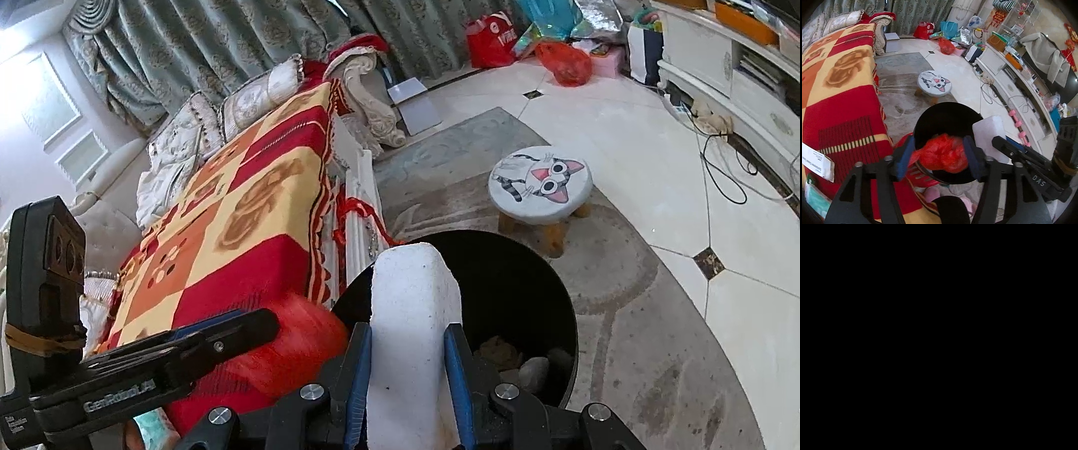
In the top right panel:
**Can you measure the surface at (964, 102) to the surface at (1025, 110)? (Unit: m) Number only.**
0.858

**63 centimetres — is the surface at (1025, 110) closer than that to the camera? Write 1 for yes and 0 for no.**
0

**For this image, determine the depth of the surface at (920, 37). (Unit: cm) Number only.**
156.8

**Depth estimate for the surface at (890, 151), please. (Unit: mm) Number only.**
163

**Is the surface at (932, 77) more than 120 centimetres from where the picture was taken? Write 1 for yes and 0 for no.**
0

